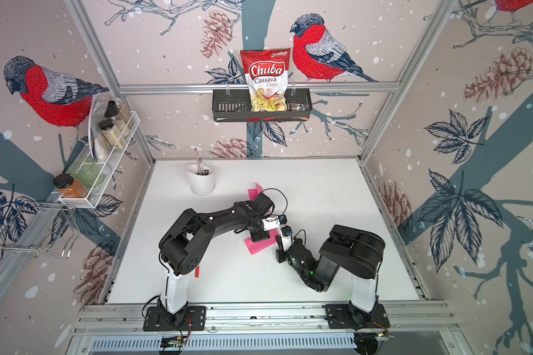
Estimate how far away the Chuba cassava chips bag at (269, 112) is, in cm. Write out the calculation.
True span ≈ 14.4 cm
Edge pixels: (251, 112), (287, 111)
Apparent span = sqrt((287 - 251)^2 + (112 - 111)^2) = 36 px
Focal length ≈ 220 px
Distance from the camera = focal length * true span / apparent span = 220 * 14.4 / 36 = 88.0 cm
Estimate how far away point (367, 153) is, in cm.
123.2
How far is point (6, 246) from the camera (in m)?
0.533
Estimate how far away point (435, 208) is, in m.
0.809
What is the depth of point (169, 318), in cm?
62.9
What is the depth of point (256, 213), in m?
0.708
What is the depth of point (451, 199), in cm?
74.7
